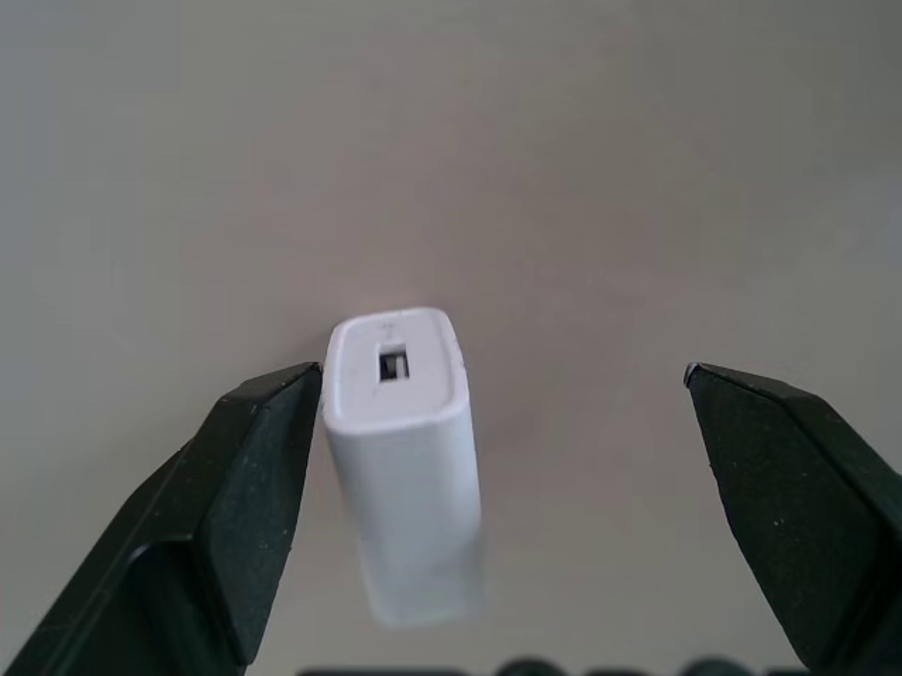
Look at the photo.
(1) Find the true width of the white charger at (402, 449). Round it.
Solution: 1 in
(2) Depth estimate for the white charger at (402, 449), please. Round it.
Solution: 3 in
